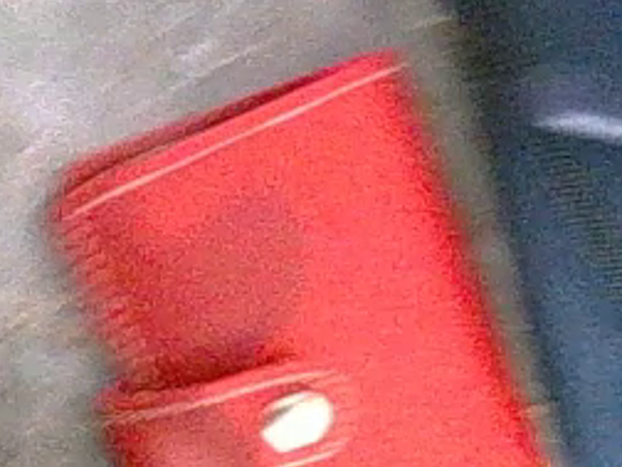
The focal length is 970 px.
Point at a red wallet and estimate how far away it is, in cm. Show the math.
Position in the image: (302, 329)
Opposite edges: (105, 436), (482, 296)
Size in the image = sqrt((482 - 105)**2 + (436 - 296)**2) = 402 px
Actual size ~ 8.2 cm
Distance = focal length * actual size / size in the image = 970 * 8.2 / 402 = 19.8 cm
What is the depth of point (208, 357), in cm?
18.4
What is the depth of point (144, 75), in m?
0.19
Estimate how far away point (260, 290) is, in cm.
18.7
